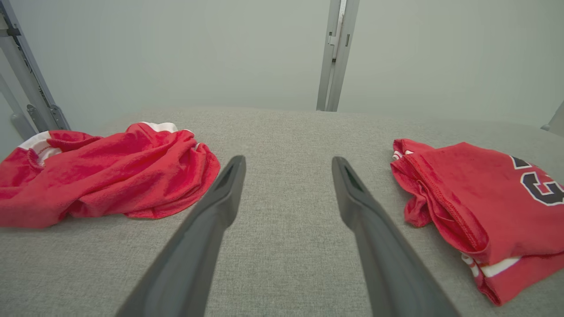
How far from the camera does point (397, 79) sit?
2.444ft

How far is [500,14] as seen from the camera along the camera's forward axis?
24.78 inches

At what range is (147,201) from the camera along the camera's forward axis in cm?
21.5

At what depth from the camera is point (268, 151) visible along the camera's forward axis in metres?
0.325

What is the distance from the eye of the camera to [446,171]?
251mm

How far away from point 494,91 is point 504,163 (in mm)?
779

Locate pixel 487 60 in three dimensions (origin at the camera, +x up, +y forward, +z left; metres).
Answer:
(0.309, 0.708, -0.710)

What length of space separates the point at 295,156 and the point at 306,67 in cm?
51.2

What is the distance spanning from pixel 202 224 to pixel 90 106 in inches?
40.84

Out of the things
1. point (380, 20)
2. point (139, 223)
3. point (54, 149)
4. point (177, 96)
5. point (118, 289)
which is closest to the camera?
point (118, 289)

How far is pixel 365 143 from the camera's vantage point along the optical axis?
1.164ft

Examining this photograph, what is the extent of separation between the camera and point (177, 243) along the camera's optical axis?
6.0 cm

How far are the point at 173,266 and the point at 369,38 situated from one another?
2.596 ft

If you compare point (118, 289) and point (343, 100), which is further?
point (343, 100)

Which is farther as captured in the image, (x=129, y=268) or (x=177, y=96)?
(x=177, y=96)

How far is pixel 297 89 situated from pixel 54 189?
69.2cm

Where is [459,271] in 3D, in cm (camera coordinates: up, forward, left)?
(-11.3, 19.2, -16.6)

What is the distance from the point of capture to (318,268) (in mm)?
190

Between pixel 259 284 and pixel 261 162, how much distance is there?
15.5 centimetres

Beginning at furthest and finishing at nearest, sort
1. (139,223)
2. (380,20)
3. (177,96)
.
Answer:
1. (177,96)
2. (380,20)
3. (139,223)

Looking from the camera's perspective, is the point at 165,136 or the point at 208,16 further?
the point at 208,16

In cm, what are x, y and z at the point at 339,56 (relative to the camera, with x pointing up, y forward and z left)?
(31.2, 70.6, -18.8)

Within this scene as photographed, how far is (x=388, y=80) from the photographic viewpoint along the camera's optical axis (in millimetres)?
746
